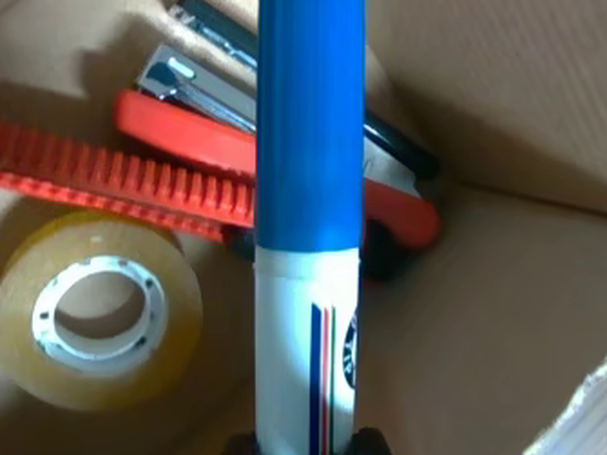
**Question:** If the yellow tape roll had been mistakenly moved to exactly where the red box cutter is, which way would it need to go back in the image, left or right?
**Answer:** left

**Question:** Rotate this image 180 degrees: would the red box cutter then appear lower than the yellow tape roll?
**Answer:** yes

**Question:** If the image were rotated by 180 degrees, would the yellow tape roll lie to the left or right of the red box cutter?
**Answer:** right

